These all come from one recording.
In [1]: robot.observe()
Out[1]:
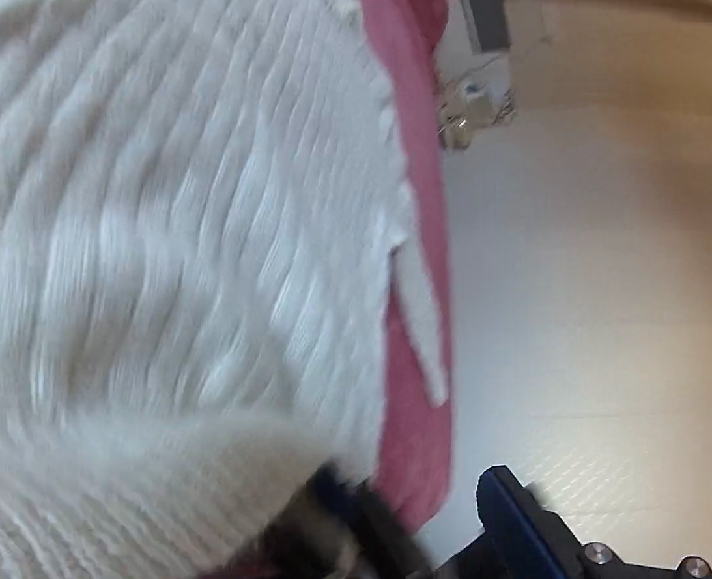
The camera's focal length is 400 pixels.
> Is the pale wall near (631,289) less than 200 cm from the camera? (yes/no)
yes
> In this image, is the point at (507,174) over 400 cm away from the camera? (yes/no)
no
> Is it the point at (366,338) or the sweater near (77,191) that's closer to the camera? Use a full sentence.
Out of the point at (366,338) and the sweater near (77,191), closest to the camera is the sweater near (77,191).
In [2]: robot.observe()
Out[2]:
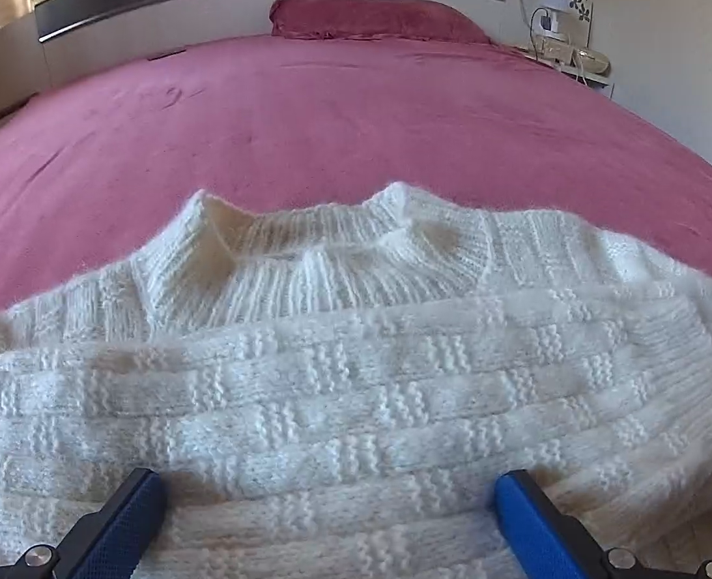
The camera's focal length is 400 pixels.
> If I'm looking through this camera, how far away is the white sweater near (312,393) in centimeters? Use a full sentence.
The white sweater near (312,393) is at a depth of 11.5 cm.
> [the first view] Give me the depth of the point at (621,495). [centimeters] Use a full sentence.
From where the picture was taken, the point at (621,495) is about 100.9 cm away.
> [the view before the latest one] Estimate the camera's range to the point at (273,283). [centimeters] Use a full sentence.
The distance between the camera and the point at (273,283) comes out to 21.9 cm.
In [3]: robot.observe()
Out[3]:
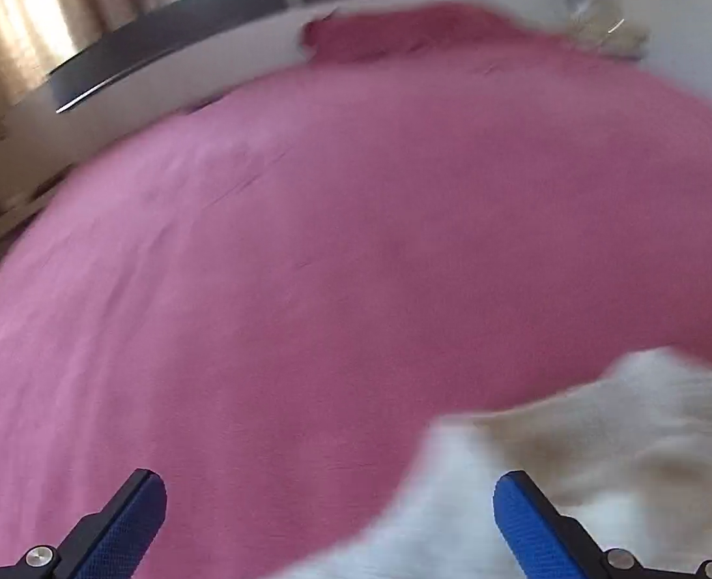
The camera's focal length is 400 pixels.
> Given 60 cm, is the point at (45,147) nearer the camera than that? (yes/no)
no
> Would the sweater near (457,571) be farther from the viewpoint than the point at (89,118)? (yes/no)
no
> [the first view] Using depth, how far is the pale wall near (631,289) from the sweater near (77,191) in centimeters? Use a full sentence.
The distance separating the pale wall near (631,289) and the sweater near (77,191) is roughly 168.0 cm.
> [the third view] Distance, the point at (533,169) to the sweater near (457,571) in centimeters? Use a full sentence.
Going straight from the point at (533,169) to the sweater near (457,571) covers 30.2 cm.
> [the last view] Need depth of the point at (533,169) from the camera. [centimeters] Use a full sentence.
As far as I can tell, the point at (533,169) is 30.5 cm from the camera.
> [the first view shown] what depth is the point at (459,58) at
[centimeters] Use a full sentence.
The scene depth at the point at (459,58) is 172.0 cm.
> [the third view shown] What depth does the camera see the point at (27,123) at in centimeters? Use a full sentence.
The scene depth at the point at (27,123) is 101.0 cm.
